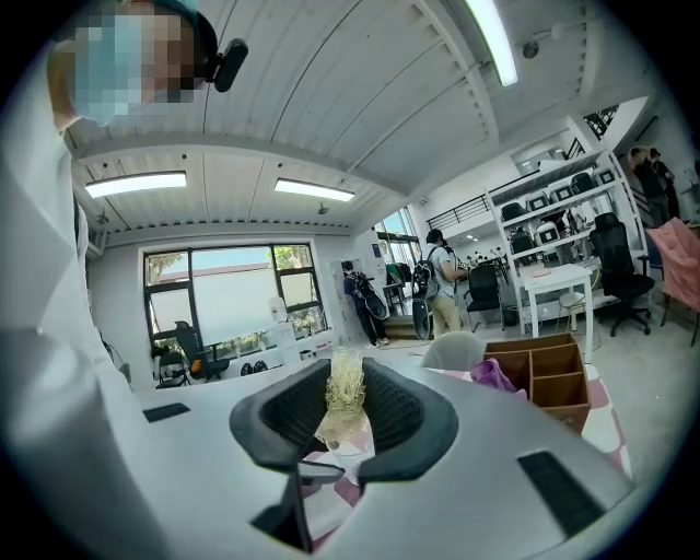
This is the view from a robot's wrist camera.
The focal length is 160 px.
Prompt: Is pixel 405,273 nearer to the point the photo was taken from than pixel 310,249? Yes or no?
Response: No.

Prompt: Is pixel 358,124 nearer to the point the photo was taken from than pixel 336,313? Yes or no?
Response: Yes.

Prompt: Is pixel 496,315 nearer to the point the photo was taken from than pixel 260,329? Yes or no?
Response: Yes.

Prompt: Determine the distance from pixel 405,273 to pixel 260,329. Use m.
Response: approx 4.34 m

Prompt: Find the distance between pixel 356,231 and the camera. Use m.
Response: Somewhere near 4.47 m.

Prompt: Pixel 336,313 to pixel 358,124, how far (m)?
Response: My estimate is 3.20 m.

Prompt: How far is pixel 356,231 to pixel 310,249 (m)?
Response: Roughly 1.37 m.

